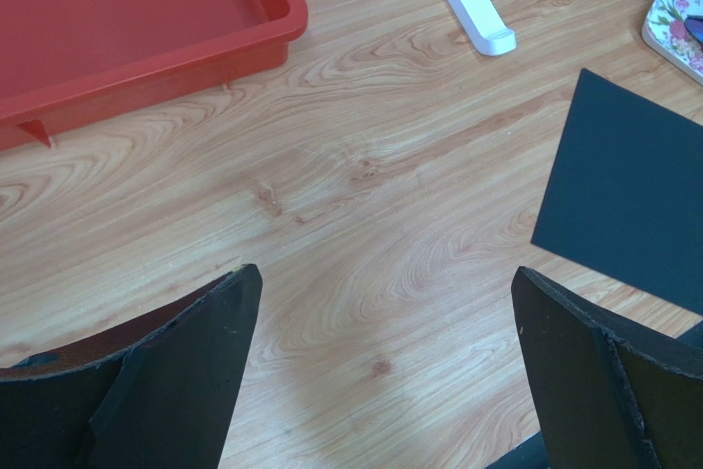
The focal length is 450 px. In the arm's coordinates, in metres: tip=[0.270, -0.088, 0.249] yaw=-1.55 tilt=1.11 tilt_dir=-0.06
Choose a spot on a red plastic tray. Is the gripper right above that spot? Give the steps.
Red plastic tray: at (77, 45)
Going straight down, the gripper lands at: (341, 309)
Offset right in the image: about -0.232 m
Offset up in the image: about 0.214 m
Image right, in the arm's axes = (cos(yaw), sin(yaw)) = (cos(-1.55), sin(-1.55)) = (0.021, -1.000)
Image up, in the arm's axes = (-sin(yaw), cos(yaw)) = (1.000, 0.021)
Move = offset right * image right + offset up * image up = -0.232 * (0.021, -1.000) + 0.214 * (1.000, 0.021) = (0.209, 0.236) m
New position = tip + move = (0.270, -0.088) + (0.209, 0.236) = (0.479, 0.148) m
Length of the move = sqrt(0.209^2 + 0.236^2) = 0.315 m
Lined up (within 0.02 m)? 0.315 >= 0.02, so no
